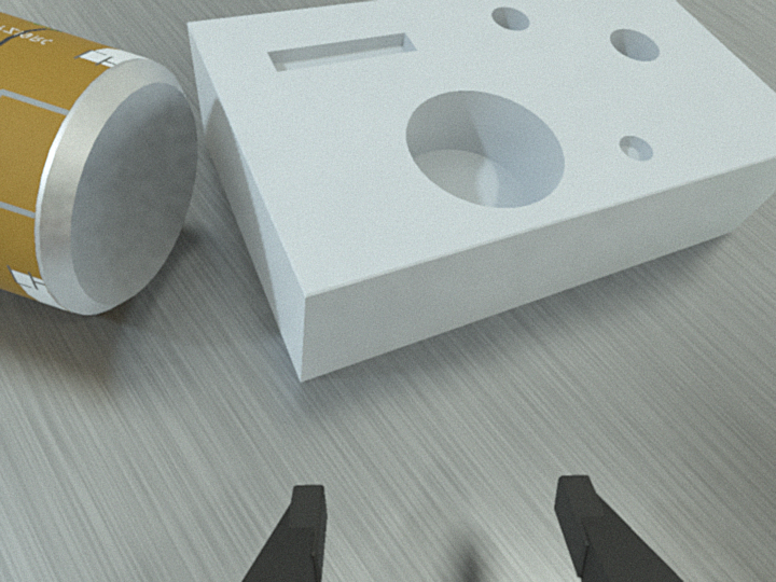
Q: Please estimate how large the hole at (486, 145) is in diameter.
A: Approximately 4 cm.
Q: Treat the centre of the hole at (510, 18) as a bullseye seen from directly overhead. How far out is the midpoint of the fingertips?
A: Approximately 15 cm.
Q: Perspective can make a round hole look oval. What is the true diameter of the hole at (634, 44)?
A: Approximately 2 cm.
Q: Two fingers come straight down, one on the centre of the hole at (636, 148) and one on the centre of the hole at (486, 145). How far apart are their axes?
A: Approximately 5 cm.
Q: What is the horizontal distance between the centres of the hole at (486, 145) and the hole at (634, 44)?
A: Approximately 8 cm.
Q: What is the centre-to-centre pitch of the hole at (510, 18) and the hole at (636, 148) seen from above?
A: Approximately 6 cm.
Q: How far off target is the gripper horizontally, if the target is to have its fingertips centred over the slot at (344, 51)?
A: Approximately 13 cm.
